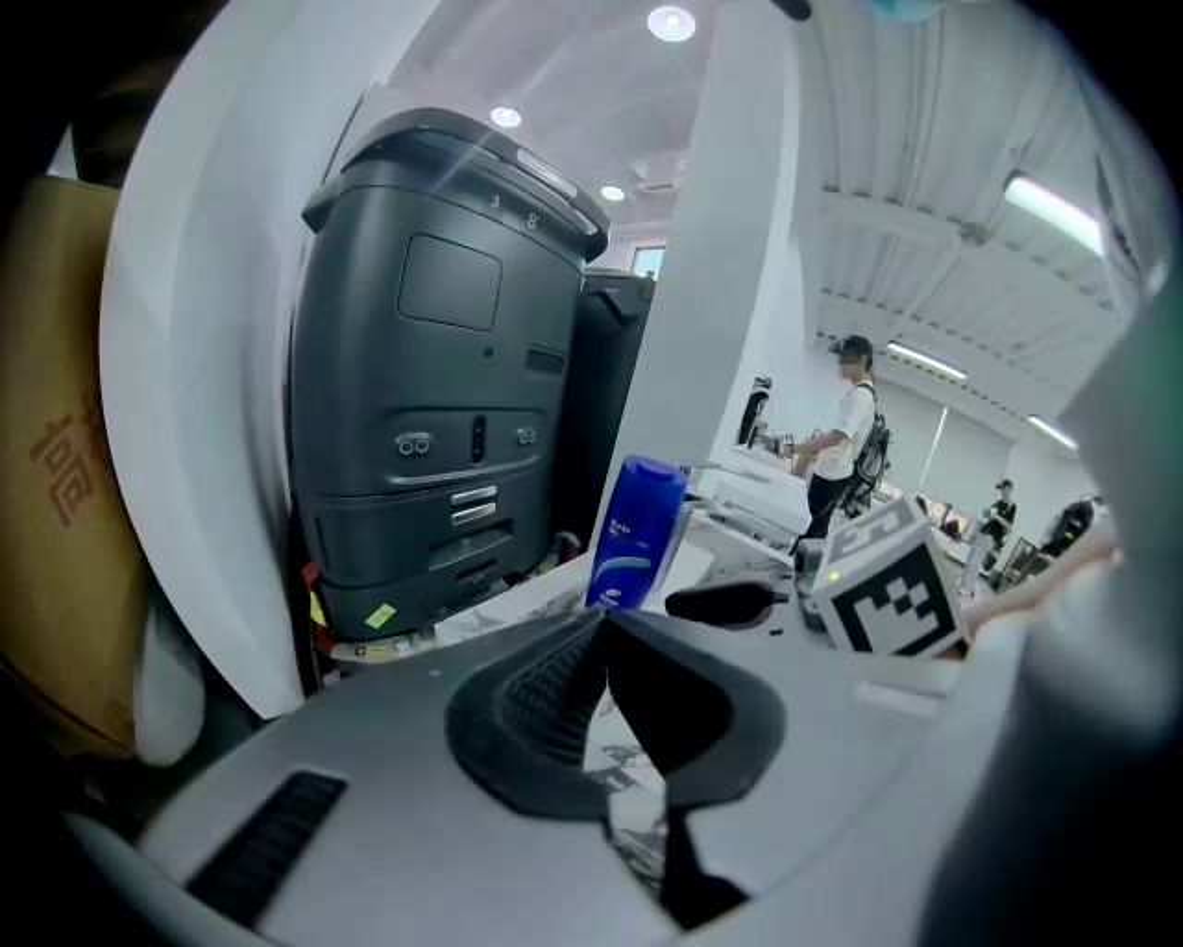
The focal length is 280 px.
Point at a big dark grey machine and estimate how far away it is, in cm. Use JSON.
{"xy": [433, 372], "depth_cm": 37.1}
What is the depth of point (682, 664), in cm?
6.4
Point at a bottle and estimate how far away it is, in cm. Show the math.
Position in the image: (634, 533)
Endpoints: (603, 528), (669, 546)
Size in the image = √((669 - 603)² + (546 - 528)²) = 68 px
Real size ≈ 5.3 cm
Distance = focal length × real size / size in the image = 280 × 5.3 / 68 = 21.8 cm
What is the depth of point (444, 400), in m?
0.402
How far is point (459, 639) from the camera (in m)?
0.175
